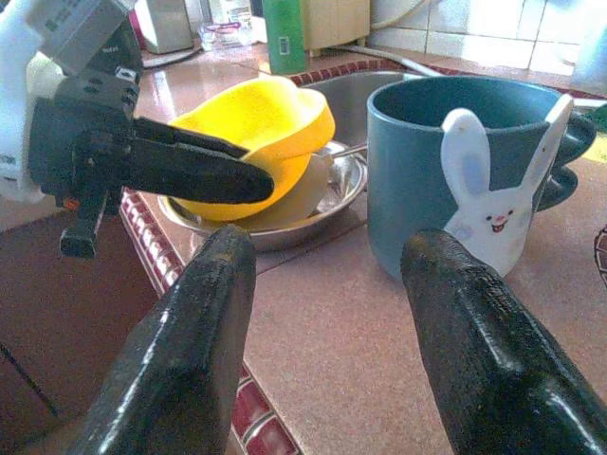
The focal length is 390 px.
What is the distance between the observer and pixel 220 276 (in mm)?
72

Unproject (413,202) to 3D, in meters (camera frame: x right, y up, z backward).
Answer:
(0.045, 0.007, -0.158)

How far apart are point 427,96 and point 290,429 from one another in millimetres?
172

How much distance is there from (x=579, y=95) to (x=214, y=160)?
44.4cm

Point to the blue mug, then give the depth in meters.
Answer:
(465, 181), 0.140 meters

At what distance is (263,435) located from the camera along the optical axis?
15.2 centimetres

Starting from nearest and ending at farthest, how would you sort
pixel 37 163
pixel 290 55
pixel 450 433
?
pixel 450 433
pixel 37 163
pixel 290 55

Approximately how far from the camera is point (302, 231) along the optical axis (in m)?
0.229

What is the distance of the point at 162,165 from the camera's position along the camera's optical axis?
17.6 cm

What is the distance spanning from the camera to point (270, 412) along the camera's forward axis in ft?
0.522

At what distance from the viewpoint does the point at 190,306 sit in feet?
0.210

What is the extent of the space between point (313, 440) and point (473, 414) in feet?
0.341

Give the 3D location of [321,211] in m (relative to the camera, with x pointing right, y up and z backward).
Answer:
(0.011, 0.005, -0.239)

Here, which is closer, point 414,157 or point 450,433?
point 450,433

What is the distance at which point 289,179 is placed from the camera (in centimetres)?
21.8

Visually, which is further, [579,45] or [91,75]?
[579,45]

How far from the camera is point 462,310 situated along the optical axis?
6.7 cm

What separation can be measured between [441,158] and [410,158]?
1.3 cm
